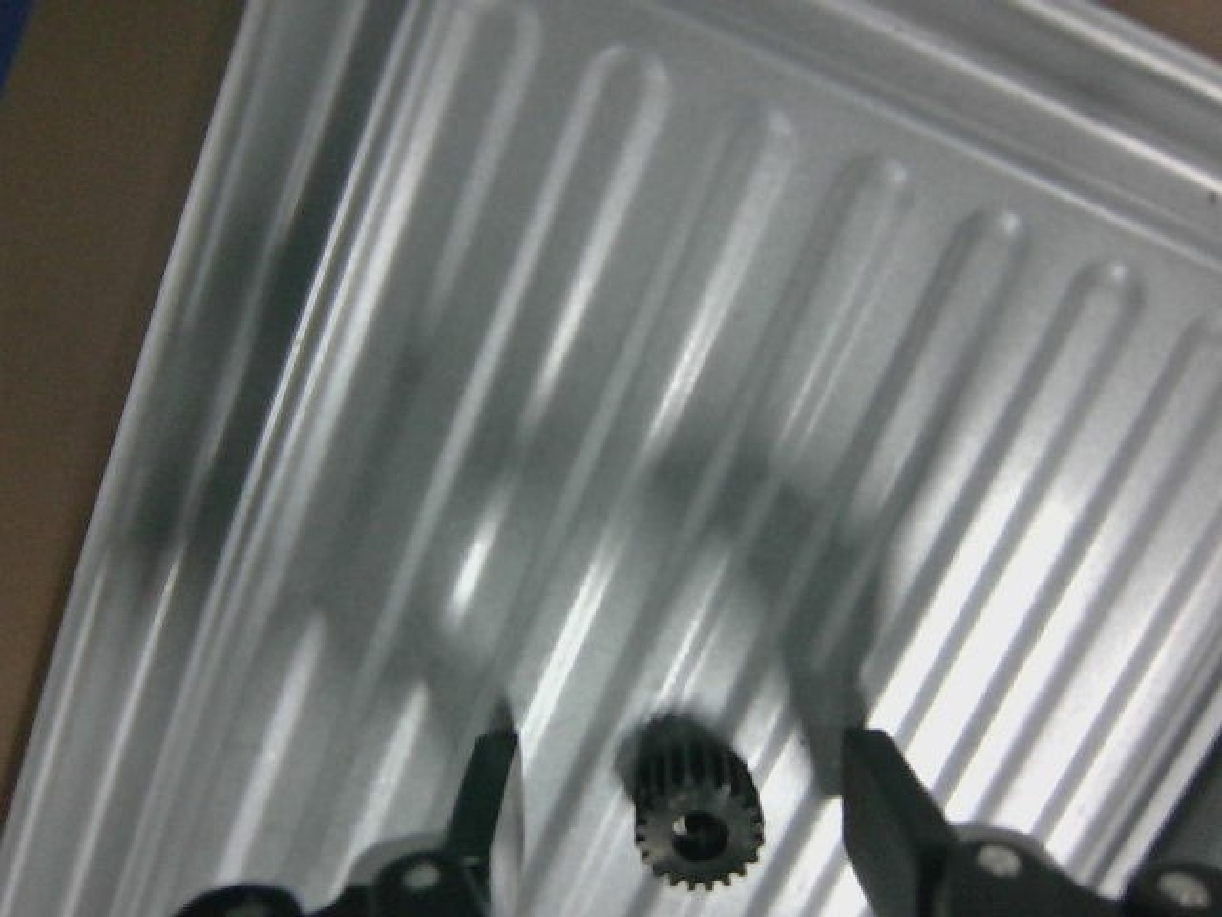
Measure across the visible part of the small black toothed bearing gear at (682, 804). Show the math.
Physical span ≈ 2.0 cm
Opposite edges: (636, 804), (758, 804)
Span in pixels = 758 - 636 = 122 px
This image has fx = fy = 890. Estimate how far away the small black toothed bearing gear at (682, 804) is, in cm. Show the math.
Depth = focal length * physical span / span in pixels = 890 * 2.0 / 122 = 14.6 cm
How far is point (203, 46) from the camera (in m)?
0.131
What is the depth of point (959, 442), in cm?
14.6
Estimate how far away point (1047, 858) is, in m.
0.111
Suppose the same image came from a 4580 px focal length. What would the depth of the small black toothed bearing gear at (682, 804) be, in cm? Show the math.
Depth = focal length * physical span / span in pixels = 4580 * 2.0 / 122 = 75.1 cm
